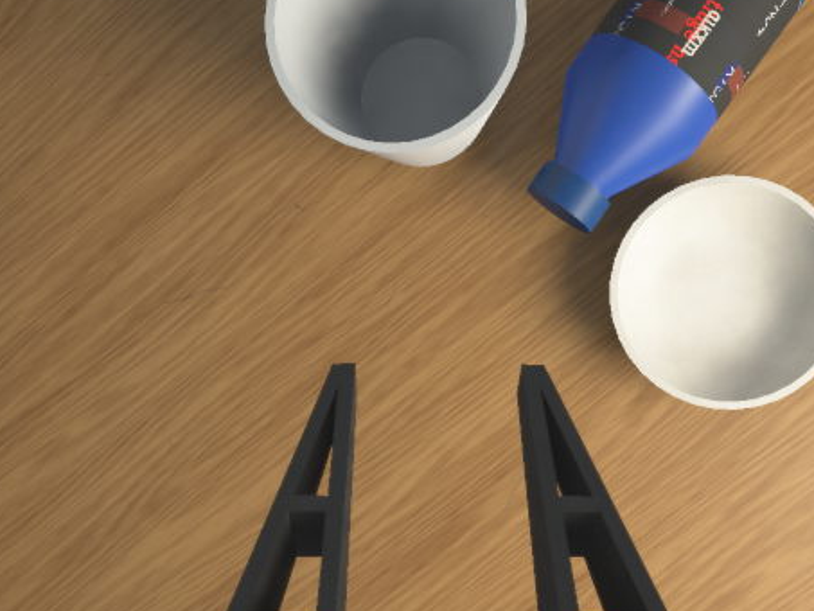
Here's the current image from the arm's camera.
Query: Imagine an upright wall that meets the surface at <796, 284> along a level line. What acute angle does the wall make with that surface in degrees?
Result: About 51 degrees.
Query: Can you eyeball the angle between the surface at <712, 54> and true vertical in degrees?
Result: About 65 degrees.
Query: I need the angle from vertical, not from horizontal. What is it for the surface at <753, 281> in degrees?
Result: About 90 degrees.
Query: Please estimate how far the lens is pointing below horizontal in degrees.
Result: About 84 degrees.
